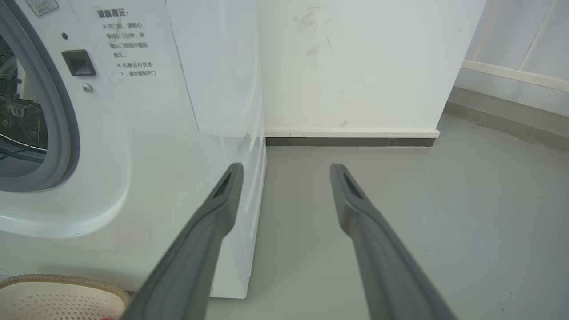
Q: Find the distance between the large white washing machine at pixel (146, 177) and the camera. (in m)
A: 0.244 meters
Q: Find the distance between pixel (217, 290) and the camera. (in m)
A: 0.428 meters
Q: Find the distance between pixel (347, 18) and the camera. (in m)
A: 0.680 meters
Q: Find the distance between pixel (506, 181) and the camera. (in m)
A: 0.745 meters
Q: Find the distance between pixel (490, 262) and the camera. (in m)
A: 0.515 meters
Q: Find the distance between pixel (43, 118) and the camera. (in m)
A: 0.240 meters
